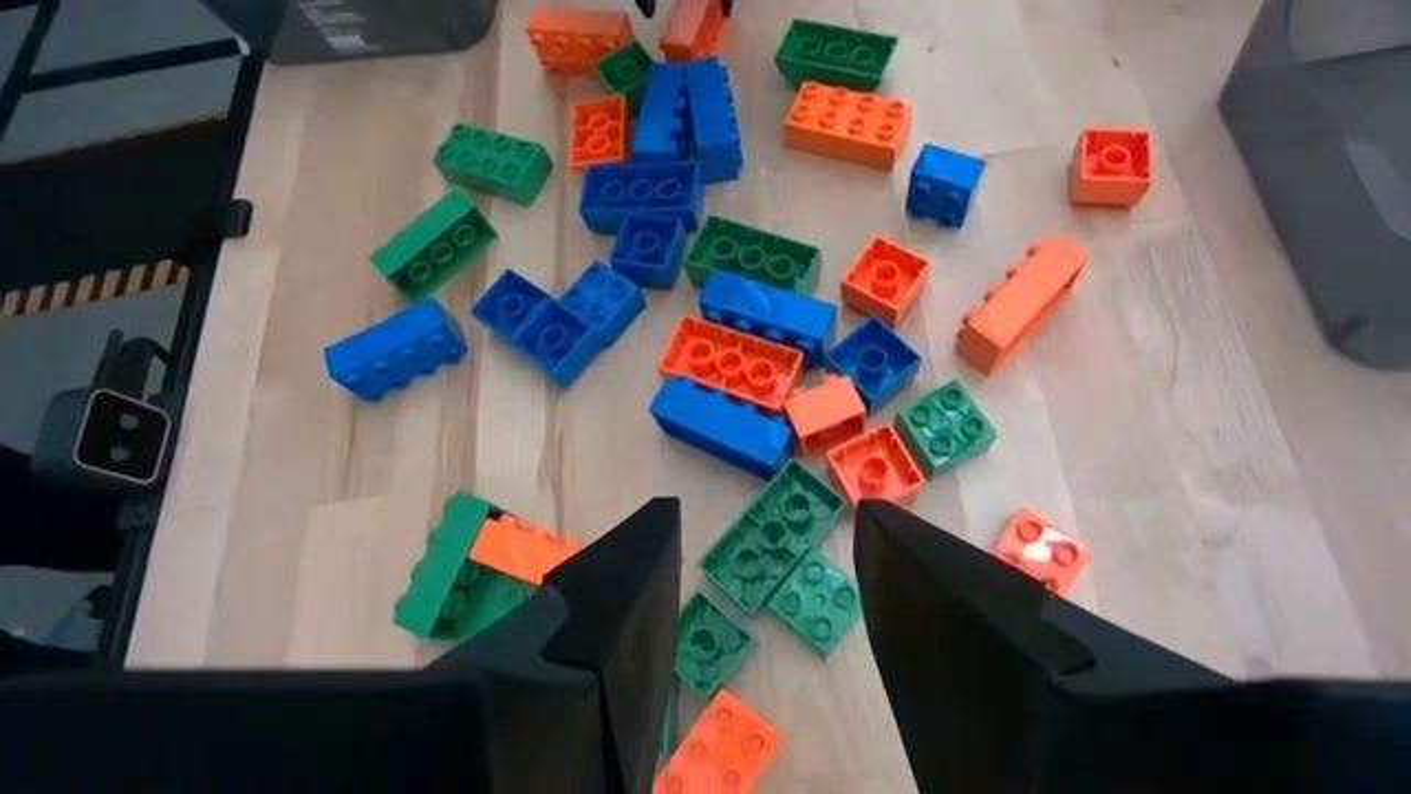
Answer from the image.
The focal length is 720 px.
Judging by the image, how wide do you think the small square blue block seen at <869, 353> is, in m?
I'd estimate 0.035 m.
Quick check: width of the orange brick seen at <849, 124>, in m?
Probably around 0.038 m.
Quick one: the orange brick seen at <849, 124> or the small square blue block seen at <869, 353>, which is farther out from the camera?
The orange brick, it's more distant.
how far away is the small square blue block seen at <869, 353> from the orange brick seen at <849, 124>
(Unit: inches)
Estimated: 5.4 in.
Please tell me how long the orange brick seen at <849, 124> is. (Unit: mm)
That's around 66 mm.
